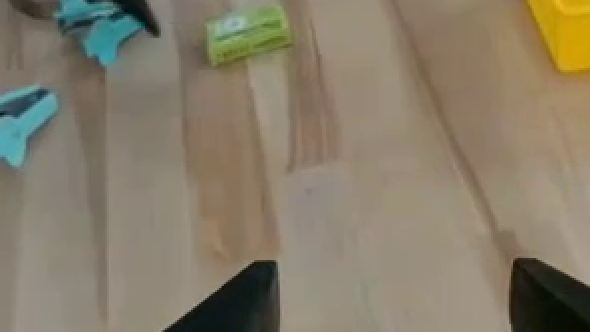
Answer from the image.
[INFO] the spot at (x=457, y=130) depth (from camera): 34.3 cm
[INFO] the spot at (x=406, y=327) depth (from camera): 28.4 cm
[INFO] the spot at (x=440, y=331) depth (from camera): 28.0 cm
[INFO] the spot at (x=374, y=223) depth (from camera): 31.7 cm
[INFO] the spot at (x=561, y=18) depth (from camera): 31.5 cm
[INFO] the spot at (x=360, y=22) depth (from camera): 40.3 cm
